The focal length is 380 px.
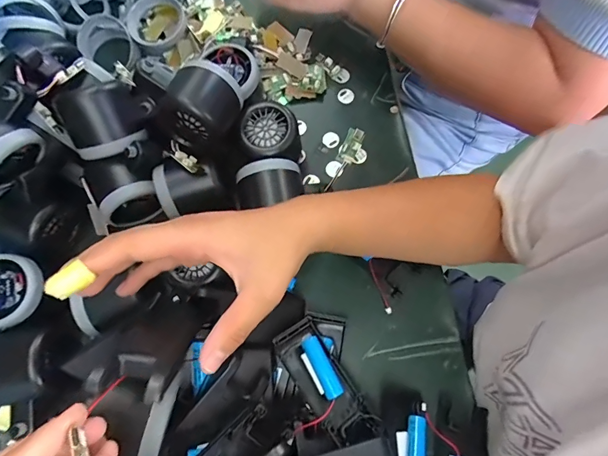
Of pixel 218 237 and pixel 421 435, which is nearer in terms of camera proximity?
pixel 218 237

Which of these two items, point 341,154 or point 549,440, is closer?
point 549,440

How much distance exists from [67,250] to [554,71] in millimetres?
445

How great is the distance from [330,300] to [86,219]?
9.30 inches

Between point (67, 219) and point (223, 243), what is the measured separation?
0.200 meters

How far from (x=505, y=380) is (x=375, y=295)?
0.122m

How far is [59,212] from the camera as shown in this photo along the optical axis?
1.111ft

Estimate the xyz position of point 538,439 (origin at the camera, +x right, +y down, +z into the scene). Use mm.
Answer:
(149, 134, 233)

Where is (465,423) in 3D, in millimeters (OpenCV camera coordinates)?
(139, 168, 319)

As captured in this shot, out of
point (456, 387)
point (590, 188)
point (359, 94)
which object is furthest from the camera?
point (359, 94)

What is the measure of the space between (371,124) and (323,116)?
5.1cm

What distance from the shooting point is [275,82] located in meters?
0.390

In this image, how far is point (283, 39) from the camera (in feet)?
1.330

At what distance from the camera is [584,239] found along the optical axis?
228mm

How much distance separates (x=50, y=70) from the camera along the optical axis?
34.1 centimetres

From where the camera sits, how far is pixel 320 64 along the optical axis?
15.80 inches

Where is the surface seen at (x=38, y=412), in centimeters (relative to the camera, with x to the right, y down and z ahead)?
(-20.8, 14.4, 30.4)

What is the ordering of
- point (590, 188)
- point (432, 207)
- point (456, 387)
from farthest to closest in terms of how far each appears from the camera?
point (456, 387) → point (432, 207) → point (590, 188)

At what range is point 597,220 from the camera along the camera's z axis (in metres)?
0.219

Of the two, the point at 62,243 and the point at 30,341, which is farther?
the point at 62,243

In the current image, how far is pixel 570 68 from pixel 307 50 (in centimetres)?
24.5

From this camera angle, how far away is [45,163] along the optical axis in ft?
1.077

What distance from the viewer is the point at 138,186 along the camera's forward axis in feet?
1.067
